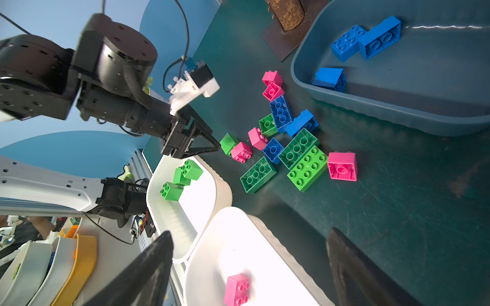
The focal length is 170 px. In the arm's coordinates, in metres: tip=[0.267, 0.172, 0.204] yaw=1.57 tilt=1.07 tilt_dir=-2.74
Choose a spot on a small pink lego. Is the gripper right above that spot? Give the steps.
Small pink lego: at (342, 164)
Going straight down, the gripper lands at: (326, 234)
Gap right in the picture ≈ 0.043 m
Gap up in the picture ≈ 0.079 m
Picture right, in the arm's axes = (cos(yaw), sin(yaw)) = (cos(1.57), sin(1.57)) = (0.001, 1.000)
Picture up, in the arm's axes = (-sin(yaw), cos(yaw)) = (-1.000, 0.001)
Move = gap right · picture right + gap up · picture up = 0.043 · (0.001, 1.000) + 0.079 · (-1.000, 0.001) = (-0.079, 0.043) m
Goal = tip + move = (0.267, 0.172) + (-0.079, 0.043) = (0.188, 0.215) m
Distance to move = √((-0.079)² + 0.043²) = 0.090 m
Lined up (within 0.02 m)? 0.090 ≥ 0.02, so no
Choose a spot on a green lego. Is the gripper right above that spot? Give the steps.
Green lego: at (312, 166)
Going straight down, the gripper lands at: (326, 234)
Gap right in the picture ≈ 0.002 m
Gap up in the picture ≈ 0.086 m
Picture right, in the arm's axes = (cos(yaw), sin(yaw)) = (cos(1.57), sin(1.57)) = (0.001, 1.000)
Picture up, in the arm's axes = (-sin(yaw), cos(yaw)) = (-1.000, 0.001)
Move = gap right · picture right + gap up · picture up = 0.002 · (0.001, 1.000) + 0.086 · (-1.000, 0.001) = (-0.086, 0.002) m
Goal = tip + move = (0.267, 0.172) + (-0.086, 0.002) = (0.181, 0.174) m
Distance to move = √((-0.086)² + 0.002²) = 0.086 m
Lined up (within 0.02 m)? 0.086 ≥ 0.02, so no
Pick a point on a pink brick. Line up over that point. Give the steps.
Pink brick: at (259, 141)
Going straight down, the gripper lands at: (326, 234)
Gap right in the picture ≈ -0.084 m
Gap up in the picture ≈ 0.148 m
Picture right, in the arm's axes = (cos(yaw), sin(yaw)) = (cos(1.57), sin(1.57)) = (0.001, 1.000)
Picture up, in the arm's axes = (-sin(yaw), cos(yaw)) = (-1.000, 0.001)
Move = gap right · picture right + gap up · picture up = -0.084 · (0.001, 1.000) + 0.148 · (-1.000, 0.001) = (-0.148, -0.084) m
Goal = tip + move = (0.267, 0.172) + (-0.148, -0.084) = (0.119, 0.088) m
Distance to move = √((-0.148)² + (-0.084)²) = 0.170 m
Lined up before moving (within 0.02 m)? 0.170 ≥ 0.02, so no
